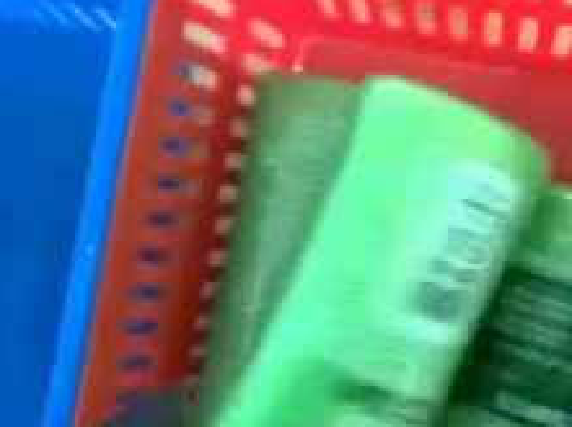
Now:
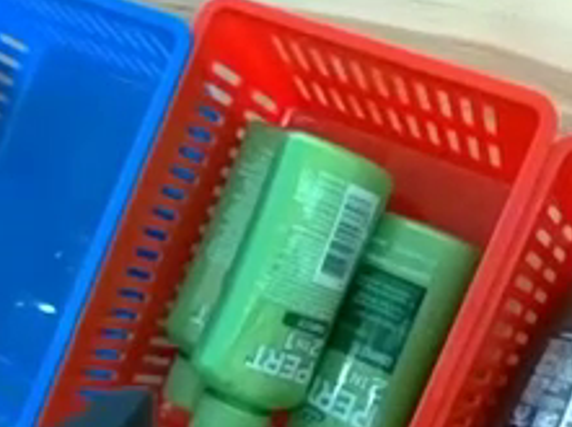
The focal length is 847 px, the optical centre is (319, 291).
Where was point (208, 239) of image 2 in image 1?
[233, 276]
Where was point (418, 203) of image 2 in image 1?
hidden
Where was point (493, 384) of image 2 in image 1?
out of view
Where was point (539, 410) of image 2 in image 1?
out of view
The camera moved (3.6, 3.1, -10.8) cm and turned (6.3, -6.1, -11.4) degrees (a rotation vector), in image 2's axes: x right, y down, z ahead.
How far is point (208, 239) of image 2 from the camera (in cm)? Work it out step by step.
Same point in image 1: (233, 276)
Lens distortion: small
Without the rotation = (233, 276) rotated by (-6.3, 6.1, 11.4) degrees = (318, 361)
Shift in y = 361 - 239 = 122 px
Pixels from centre = 361 - 291 = 70 px
Depth = (focal length * move down - pixels from centre * move ahead) / shift = (847 * 3.1 - 70 * (-10.8)) / 122 = (2625.7 - (-756)) / 122 = 3381.7 / 122 = 27.7 cm
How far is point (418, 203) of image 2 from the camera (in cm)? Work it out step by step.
Same point in image 1: hidden, so can't triangulate
Depth by eye ≈ 28.9 cm
